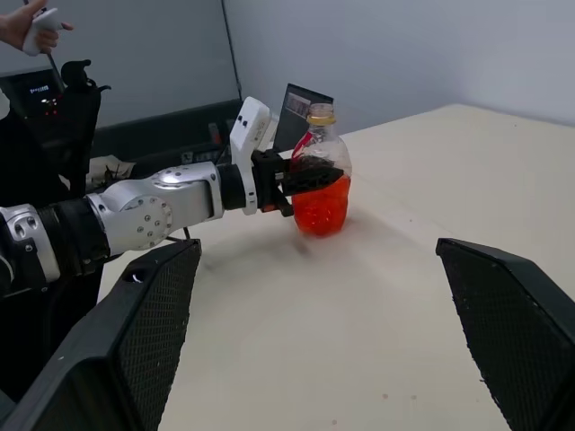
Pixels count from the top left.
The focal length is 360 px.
Which is more close to camera, pixel (545, 283) or the drink at (322, 204)?
A. pixel (545, 283) B. the drink at (322, 204)
-> A
Which of these two is further from the camera: pixel (109, 232), pixel (365, 231)?
A. pixel (109, 232) B. pixel (365, 231)
-> B
How far is pixel (88, 325) from where the picture was taken?
A. 62 millimeters B. 28 millimeters
-> A
Say how far the drink at (322, 204) is from pixel (109, 232).
A. 135 millimeters B. 50 millimeters C. 222 millimeters D. 82 millimeters
-> C
Guess how far pixel (322, 342) is from the lens.
A. 298 millimeters B. 197 millimeters
-> A
Estimate the distance from the camera to pixel (259, 119).
A. 335 millimeters B. 207 millimeters
-> A
Tell me how far into the scene pixel (364, 329) sits, measured from the camera.
A. 563 millimeters B. 303 millimeters
-> B
Can you estimate how far pixel (364, 329) is from pixel (322, 342)?
A. 38 millimeters B. 21 millimeters
-> A
